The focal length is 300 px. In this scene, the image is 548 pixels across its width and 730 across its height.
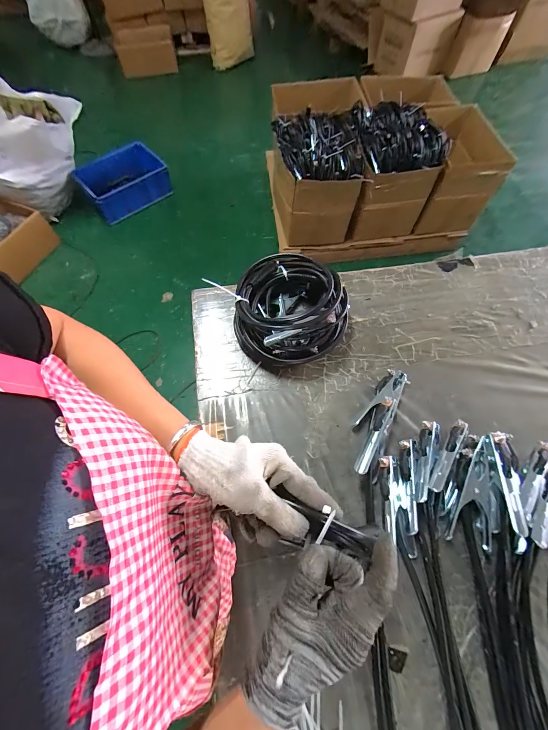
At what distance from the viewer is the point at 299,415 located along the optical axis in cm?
51.3

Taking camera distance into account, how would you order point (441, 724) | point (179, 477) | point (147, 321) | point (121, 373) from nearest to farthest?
point (179, 477) → point (121, 373) → point (441, 724) → point (147, 321)

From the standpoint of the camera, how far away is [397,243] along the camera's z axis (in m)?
1.491

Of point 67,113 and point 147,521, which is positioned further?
point 67,113

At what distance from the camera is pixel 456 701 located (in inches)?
14.26

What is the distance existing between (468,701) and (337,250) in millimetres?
1533

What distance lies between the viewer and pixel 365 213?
4.319ft

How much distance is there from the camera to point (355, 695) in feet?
1.214

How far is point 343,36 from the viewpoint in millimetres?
1900

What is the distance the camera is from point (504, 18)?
5.323ft

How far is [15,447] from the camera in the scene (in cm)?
16.1

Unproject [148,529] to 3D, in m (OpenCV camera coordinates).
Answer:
(-0.090, 0.118, 0.212)

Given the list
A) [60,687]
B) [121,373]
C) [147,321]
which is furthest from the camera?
[147,321]

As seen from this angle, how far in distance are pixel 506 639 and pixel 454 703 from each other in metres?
0.101

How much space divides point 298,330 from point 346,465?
0.233 metres

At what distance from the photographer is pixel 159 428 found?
27.8cm

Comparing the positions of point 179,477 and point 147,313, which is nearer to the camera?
point 179,477

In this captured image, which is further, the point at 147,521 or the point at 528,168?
the point at 528,168

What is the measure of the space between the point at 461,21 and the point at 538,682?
267.6cm

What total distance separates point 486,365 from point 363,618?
50.2cm

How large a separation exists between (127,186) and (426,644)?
2314 mm

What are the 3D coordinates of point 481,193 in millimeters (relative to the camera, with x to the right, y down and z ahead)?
(893, -739, 1273)

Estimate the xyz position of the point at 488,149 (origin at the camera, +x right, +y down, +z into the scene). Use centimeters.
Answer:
(96.5, -96.9, 132.9)
